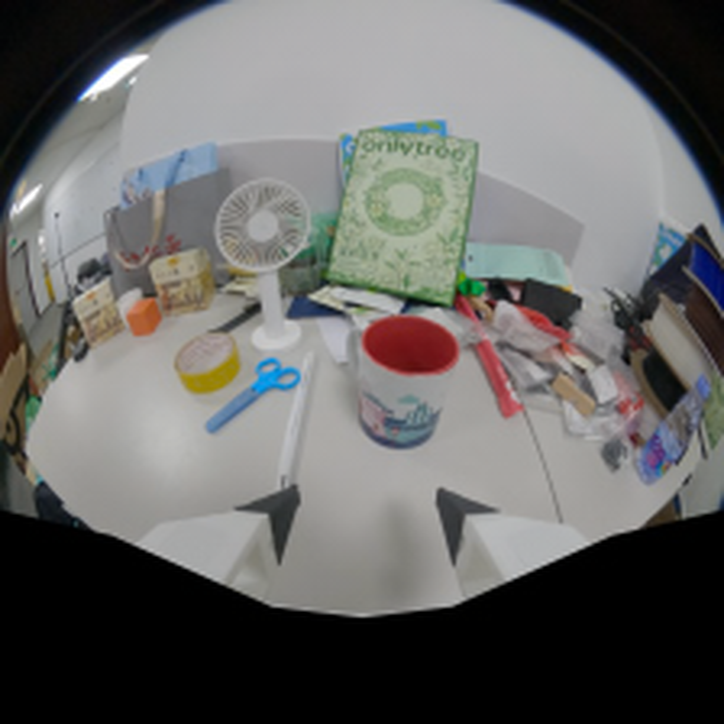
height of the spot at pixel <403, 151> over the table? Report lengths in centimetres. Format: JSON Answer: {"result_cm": 25.5}
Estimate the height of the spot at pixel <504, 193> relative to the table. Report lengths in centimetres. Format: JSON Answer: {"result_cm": 20.6}
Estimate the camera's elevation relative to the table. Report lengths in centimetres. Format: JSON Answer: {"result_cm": 22.2}
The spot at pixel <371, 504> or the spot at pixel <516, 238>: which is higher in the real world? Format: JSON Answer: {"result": "spot at pixel <516, 238>"}
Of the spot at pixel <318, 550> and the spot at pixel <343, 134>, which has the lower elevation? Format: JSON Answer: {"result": "spot at pixel <318, 550>"}
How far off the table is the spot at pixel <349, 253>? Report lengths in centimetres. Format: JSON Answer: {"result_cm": 8.2}
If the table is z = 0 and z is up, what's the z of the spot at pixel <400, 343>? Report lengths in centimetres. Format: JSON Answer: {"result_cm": 6.7}
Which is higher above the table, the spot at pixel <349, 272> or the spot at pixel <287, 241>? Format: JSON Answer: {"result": "spot at pixel <287, 241>"}
